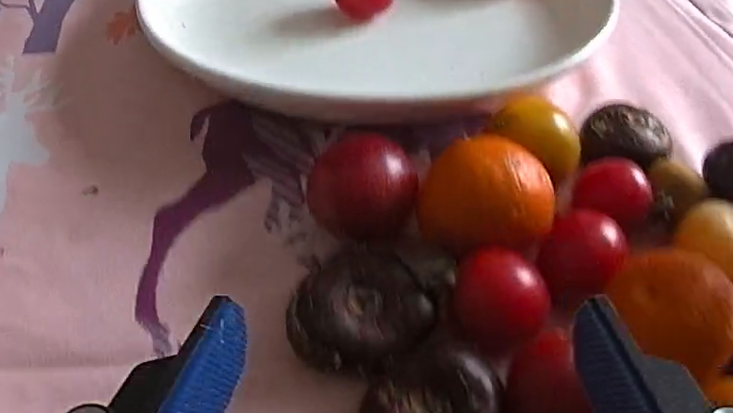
A caption banner slides in from one edge of the photo. From which edge, top or bottom, must it come to cover the red tomato seen at column 502, row 304 before the dark red fruit seen at column 361, row 184? Answer: bottom
With the camera turning leftward, would whatever is at the centre of the current view leave the shot earlier or later than the white plate seen at column 256, row 26? Answer: earlier
If the red tomato seen at column 502, row 304 and the dark red fruit seen at column 361, row 184 swapped places, would the red tomato seen at column 502, row 304 end up farther right in the picture? Answer: no
Turn the image a quarter turn counterclockwise. Which of the dark red fruit seen at column 361, row 184 or the red tomato seen at column 502, row 304 would then be further left? Answer: the dark red fruit
If the dark red fruit seen at column 361, row 184 were knocked directly away from the red tomato seen at column 502, row 304, would it slide toward the left or right edge of the picture? Answer: left
